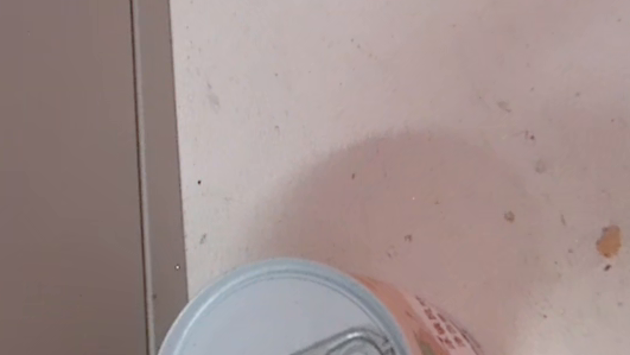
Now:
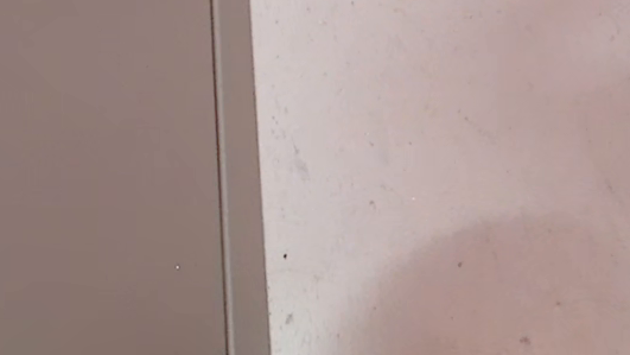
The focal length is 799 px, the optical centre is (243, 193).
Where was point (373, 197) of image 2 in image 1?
[277, 123]
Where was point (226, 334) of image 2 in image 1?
[142, 251]
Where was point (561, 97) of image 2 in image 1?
[440, 22]
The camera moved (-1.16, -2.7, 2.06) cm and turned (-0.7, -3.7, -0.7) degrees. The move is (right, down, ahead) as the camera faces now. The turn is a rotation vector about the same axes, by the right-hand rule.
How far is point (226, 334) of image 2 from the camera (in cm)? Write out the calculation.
Same point in image 1: (142, 251)
Lens distortion: small, but non-square pixels can throw off triangulation
Depth by eye ≈ 25.4 cm
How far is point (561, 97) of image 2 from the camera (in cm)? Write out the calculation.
Same point in image 1: (440, 22)
Lens distortion: small, but non-square pixels can throw off triangulation
Depth by eye ≈ 22.5 cm
